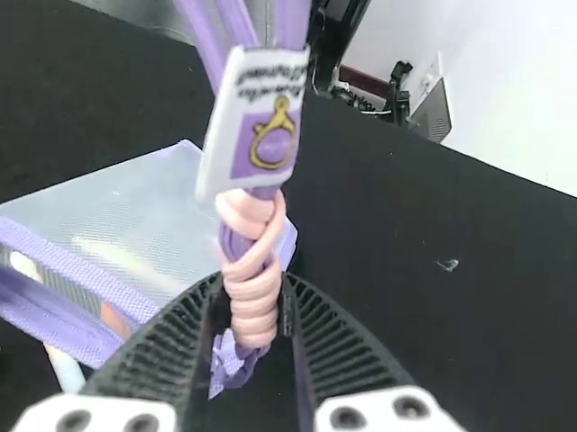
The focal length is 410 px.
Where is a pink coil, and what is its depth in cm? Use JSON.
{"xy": [253, 271], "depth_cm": 11.1}
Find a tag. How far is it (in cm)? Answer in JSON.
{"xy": [253, 121], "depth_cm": 8.6}
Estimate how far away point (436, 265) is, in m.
0.352
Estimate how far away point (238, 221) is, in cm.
10.2
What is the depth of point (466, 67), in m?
1.139
